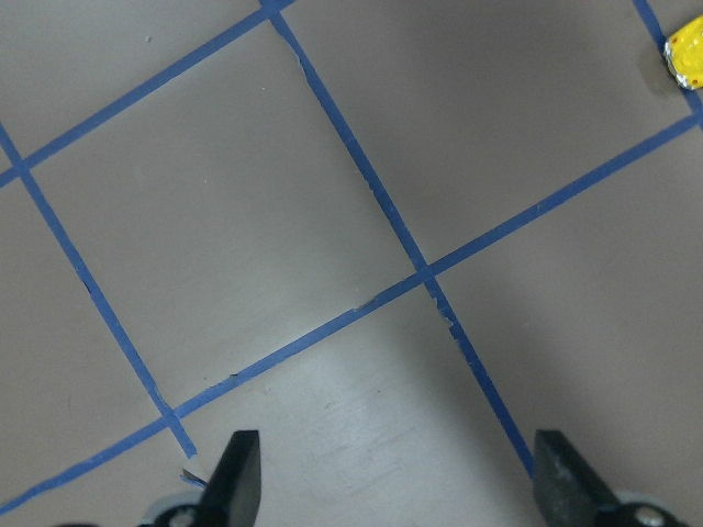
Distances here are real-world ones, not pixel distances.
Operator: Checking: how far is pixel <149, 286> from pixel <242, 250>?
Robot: About 8.2 centimetres apart.
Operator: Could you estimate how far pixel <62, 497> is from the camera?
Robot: Pixel <62, 497> sits about 42.9 centimetres away.
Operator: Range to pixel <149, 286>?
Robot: Roughly 41.7 centimetres.
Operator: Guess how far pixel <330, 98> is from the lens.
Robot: It's roughly 40.3 centimetres from the lens.
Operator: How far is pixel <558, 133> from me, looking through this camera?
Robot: Roughly 39.9 centimetres from the viewpoint.
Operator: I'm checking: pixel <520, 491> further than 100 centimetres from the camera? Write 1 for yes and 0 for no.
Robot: 0
